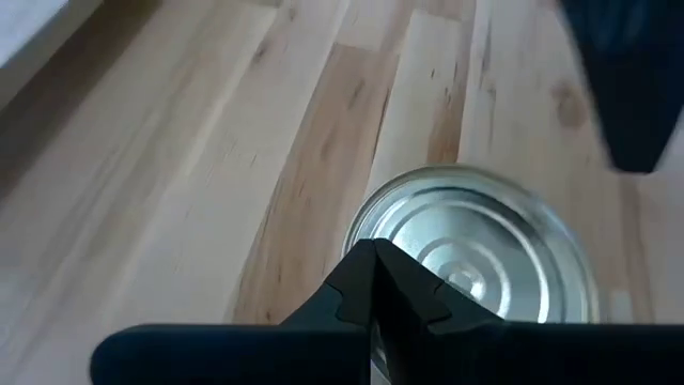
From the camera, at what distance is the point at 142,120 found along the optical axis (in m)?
0.184

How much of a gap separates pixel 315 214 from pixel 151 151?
9.1 centimetres

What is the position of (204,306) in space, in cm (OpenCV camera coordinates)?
(-5.9, 4.7, 14.5)

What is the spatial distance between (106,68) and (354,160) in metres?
0.154

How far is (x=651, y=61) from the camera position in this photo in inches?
3.76

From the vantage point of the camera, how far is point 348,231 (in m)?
0.164

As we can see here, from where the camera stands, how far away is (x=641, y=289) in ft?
0.530

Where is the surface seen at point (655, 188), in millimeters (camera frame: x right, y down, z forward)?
(170, -4, 187)

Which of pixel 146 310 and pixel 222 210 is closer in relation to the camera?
pixel 146 310

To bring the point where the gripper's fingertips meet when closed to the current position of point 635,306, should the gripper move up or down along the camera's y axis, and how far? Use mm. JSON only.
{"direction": "down", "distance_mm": 32}

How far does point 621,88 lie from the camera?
103 mm

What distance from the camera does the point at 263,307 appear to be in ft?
0.481

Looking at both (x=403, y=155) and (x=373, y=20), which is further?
(x=373, y=20)

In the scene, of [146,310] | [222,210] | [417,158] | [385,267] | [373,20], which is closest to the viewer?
[385,267]

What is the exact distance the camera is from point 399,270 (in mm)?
82

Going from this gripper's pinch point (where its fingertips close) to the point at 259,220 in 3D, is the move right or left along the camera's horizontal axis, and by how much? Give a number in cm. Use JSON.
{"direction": "left", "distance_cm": 5.0}

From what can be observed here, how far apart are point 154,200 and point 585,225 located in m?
0.214

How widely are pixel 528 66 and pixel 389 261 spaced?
20.1 centimetres

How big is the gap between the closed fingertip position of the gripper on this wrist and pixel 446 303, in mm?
45

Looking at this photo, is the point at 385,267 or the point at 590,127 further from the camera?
the point at 590,127

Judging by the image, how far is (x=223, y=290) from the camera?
14.9 centimetres

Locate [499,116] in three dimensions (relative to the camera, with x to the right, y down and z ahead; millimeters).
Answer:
(91, -47, 203)

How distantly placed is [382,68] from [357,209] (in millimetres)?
97

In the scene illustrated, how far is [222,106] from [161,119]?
0.107 ft

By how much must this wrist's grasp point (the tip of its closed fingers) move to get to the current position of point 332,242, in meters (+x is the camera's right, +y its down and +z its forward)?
(-0.015, 0.003, 0.052)

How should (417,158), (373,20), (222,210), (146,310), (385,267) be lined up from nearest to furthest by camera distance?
(385,267) → (146,310) → (222,210) → (417,158) → (373,20)

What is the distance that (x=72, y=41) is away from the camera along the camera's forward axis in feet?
0.673
